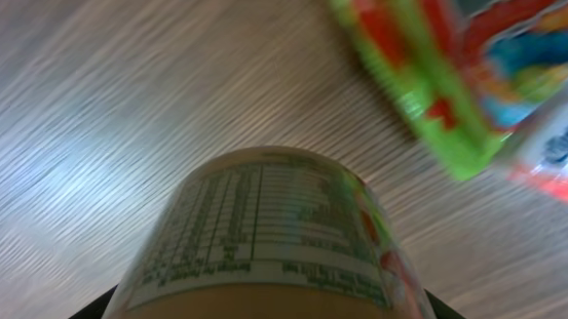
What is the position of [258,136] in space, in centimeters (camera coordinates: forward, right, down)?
(15.6, -1.2, -1.1)

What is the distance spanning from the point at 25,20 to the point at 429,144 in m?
0.186

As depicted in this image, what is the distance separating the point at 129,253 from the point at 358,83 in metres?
0.152

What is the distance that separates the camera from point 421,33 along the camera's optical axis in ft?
0.448

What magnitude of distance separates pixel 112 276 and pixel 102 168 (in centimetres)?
6.9

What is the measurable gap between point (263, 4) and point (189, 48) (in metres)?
0.036

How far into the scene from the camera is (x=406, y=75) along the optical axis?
14.2 cm

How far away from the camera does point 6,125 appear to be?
15.7 cm

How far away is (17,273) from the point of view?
0.625 ft

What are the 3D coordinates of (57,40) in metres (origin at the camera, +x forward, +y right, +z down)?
(0.142, -0.100, -0.052)

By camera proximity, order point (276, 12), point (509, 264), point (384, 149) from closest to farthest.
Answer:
1. point (276, 12)
2. point (384, 149)
3. point (509, 264)

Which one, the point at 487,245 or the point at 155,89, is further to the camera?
the point at 487,245

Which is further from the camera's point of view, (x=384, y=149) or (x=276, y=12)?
(x=384, y=149)

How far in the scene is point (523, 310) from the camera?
19.1 centimetres

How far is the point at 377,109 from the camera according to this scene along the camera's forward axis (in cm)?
15.1

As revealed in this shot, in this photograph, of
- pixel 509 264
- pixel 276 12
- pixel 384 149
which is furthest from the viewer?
pixel 509 264

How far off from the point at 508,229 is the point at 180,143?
170 millimetres

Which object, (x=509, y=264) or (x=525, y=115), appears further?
(x=509, y=264)

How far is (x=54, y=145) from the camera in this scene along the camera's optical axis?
16.0 centimetres

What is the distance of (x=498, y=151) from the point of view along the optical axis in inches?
6.00

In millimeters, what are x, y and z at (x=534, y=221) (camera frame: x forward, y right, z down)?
(169, 125, 31)

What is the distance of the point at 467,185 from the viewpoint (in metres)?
0.164

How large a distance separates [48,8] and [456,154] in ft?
0.617
